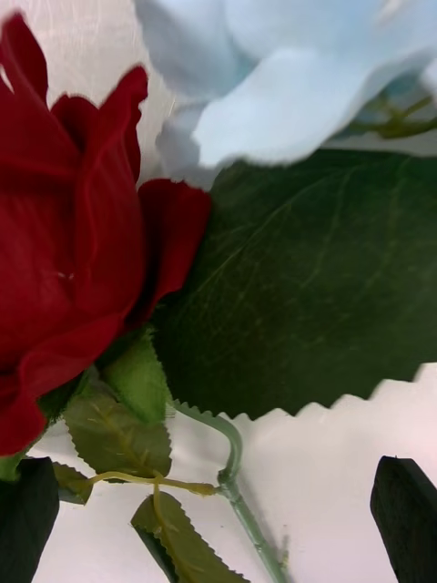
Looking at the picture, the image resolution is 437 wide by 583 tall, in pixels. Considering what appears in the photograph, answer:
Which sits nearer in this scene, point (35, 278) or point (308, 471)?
point (35, 278)

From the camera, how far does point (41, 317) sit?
5.7cm

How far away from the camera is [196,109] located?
0.072 metres

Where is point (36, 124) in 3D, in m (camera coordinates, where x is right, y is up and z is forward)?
(-0.028, 0.026, 0.056)

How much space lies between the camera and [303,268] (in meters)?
0.071

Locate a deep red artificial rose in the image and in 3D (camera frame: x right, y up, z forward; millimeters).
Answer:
(74, 246), at (-24, 8, 59)

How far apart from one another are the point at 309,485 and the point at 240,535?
0.125 feet

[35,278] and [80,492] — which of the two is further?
[80,492]

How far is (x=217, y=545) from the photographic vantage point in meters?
0.156

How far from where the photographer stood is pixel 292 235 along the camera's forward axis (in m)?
0.075

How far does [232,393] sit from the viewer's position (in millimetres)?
71

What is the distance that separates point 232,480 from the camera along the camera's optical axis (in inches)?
5.46

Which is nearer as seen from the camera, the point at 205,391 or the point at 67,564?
the point at 205,391

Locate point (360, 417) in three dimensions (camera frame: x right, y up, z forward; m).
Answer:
(0.058, -0.051, 0.145)

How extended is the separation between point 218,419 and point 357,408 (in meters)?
0.059

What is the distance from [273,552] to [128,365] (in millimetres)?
143

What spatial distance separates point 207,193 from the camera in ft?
0.317

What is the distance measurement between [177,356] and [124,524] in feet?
0.360
